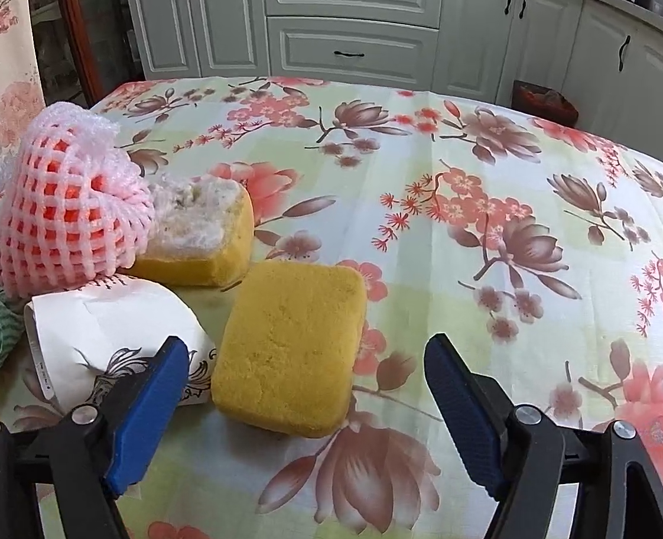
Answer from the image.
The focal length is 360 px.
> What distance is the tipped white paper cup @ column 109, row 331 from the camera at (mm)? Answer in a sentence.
The scene depth at the tipped white paper cup @ column 109, row 331 is 109 millimeters.
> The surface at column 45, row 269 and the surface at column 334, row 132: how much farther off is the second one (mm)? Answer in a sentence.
From the viewpoint, the surface at column 334, row 132 is farther than the surface at column 45, row 269 by approximately 154 millimeters.
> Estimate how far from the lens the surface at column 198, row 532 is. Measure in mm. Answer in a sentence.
Relative to the camera, the surface at column 198, row 532 sits at a depth of 105 millimeters.
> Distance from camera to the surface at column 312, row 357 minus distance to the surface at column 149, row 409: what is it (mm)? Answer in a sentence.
Relative to the camera, the surface at column 312, row 357 is deeper than the surface at column 149, row 409 by 41 millimeters.
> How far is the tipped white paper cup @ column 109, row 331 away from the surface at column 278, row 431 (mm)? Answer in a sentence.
The distance of the tipped white paper cup @ column 109, row 331 from the surface at column 278, row 431 is about 69 millimeters.
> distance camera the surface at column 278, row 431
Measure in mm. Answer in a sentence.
The estimated depth of the surface at column 278, row 431 from the camera is 118 millimeters.
